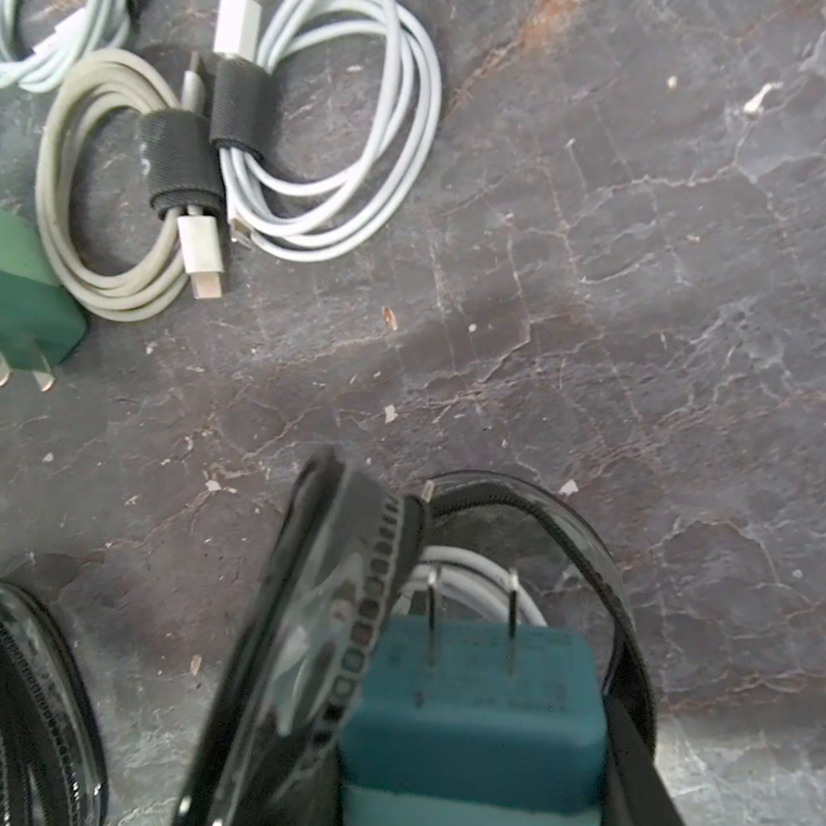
Compute the up-down displacement of the charger at (470, 727) from the gripper's pointing axis in the gripper's frame. [centimetres]
A correction of 2.0 centimetres up.
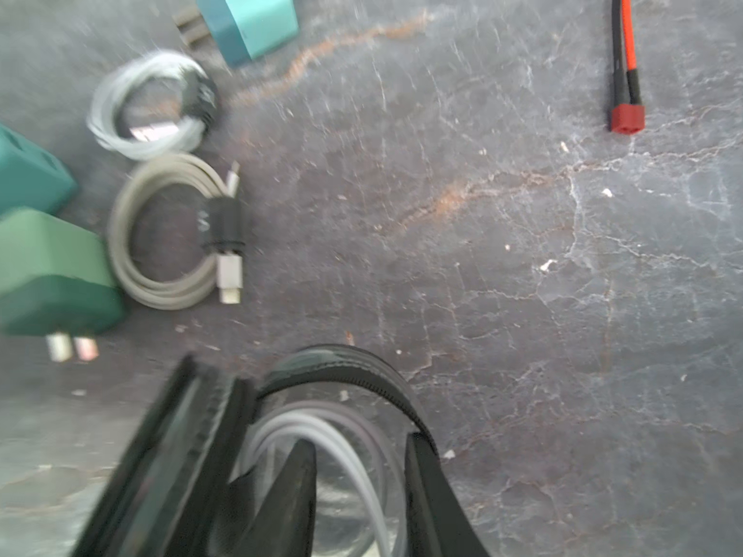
Compute the up-down displacement of the green charger at (46, 270) from the gripper's pointing axis in the gripper's frame. [centimetres]
A correction of 3.3 centimetres up.
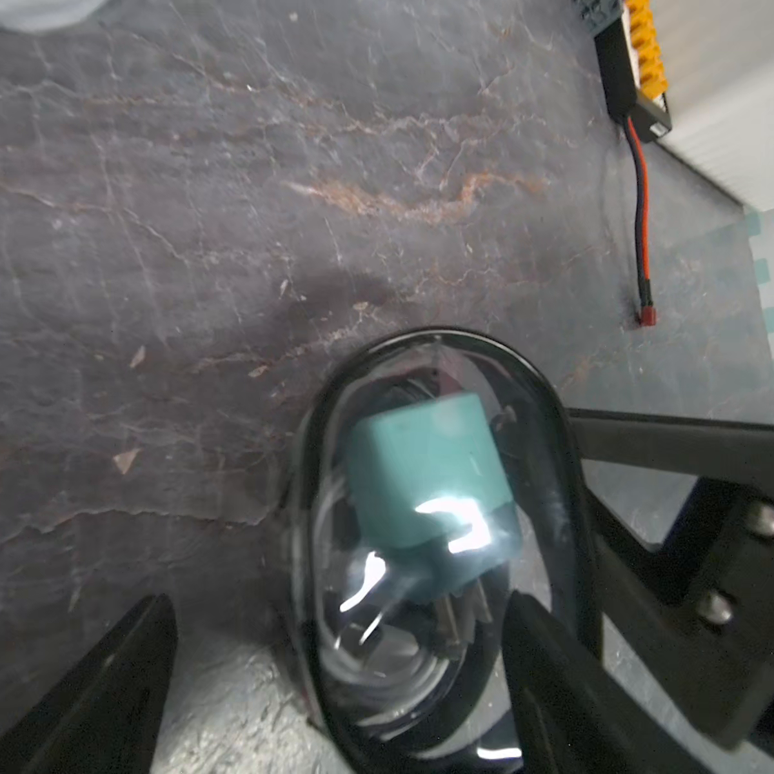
Compute the up-down displacement of the teal cube charger at (429, 483) from the gripper's pointing axis in the gripper's frame. [centimetres]
A correction of 2.0 centimetres up.
